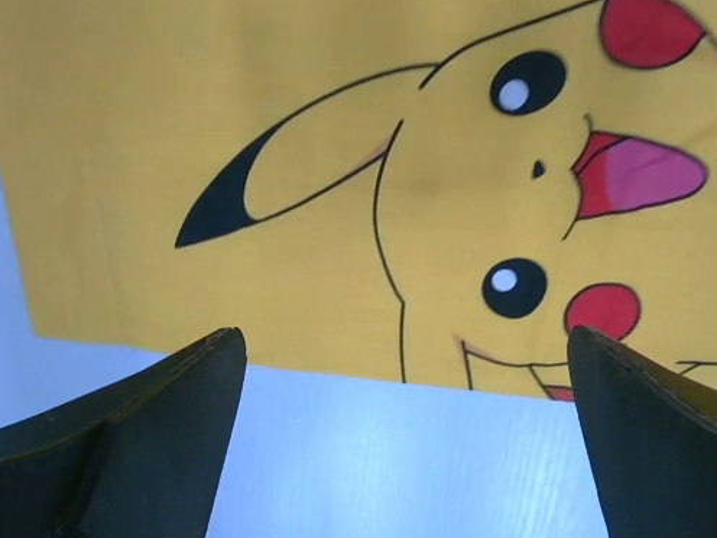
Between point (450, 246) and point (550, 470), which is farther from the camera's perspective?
point (550, 470)

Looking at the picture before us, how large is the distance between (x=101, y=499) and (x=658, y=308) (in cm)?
22.8

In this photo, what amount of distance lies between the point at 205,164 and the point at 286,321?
7.8cm

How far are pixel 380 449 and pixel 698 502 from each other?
0.225 meters

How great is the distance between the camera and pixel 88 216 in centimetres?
24.9

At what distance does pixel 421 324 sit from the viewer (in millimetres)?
255

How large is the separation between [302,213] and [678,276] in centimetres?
16.1

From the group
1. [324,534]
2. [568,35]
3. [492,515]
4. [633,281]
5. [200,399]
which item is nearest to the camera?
[200,399]

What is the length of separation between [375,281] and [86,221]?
5.00 inches

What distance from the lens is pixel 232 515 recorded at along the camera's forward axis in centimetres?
32.8

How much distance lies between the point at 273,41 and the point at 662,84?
0.143 meters

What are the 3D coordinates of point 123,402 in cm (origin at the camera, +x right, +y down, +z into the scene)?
(-3.9, 2.2, 9.6)

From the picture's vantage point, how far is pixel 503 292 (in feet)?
0.795

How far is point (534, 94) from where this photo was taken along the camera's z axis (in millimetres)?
204

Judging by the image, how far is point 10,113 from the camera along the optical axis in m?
0.232

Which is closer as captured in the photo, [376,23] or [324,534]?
[376,23]

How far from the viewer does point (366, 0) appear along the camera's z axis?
19.8 centimetres

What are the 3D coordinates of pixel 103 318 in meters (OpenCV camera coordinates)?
(-0.119, 0.023, 0.273)

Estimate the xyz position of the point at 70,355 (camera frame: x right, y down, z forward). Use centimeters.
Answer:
(-14.1, 4.2, 28.5)

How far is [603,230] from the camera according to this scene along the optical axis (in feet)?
0.736

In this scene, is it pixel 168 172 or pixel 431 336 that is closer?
pixel 168 172

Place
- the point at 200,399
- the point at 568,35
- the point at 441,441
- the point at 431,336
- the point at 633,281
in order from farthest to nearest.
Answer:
the point at 441,441 → the point at 431,336 → the point at 633,281 → the point at 568,35 → the point at 200,399

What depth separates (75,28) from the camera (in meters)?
0.214
